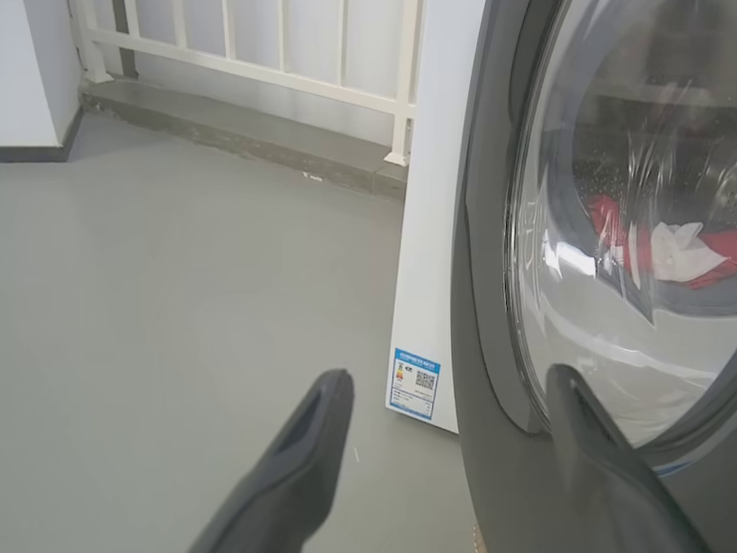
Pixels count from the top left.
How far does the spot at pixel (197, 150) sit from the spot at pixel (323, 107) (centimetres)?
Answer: 43 cm
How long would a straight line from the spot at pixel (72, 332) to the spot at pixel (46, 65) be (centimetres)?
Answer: 90 cm
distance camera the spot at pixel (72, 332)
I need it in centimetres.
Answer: 88 cm
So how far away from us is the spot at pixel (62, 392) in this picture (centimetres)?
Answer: 76 cm
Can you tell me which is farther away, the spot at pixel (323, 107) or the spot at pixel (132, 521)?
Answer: The spot at pixel (323, 107)
